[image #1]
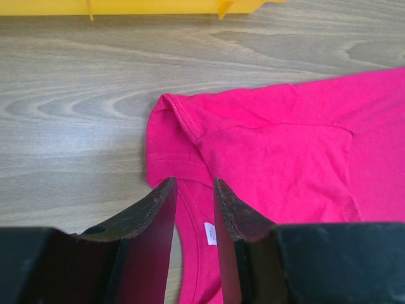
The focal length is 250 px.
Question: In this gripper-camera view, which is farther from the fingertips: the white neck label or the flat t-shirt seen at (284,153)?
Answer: The flat t-shirt.

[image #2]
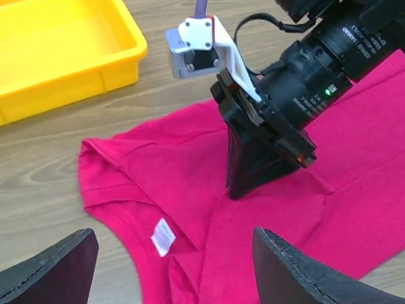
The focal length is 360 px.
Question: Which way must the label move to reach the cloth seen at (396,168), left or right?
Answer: Right.

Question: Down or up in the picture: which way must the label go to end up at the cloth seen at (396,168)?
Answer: Up.

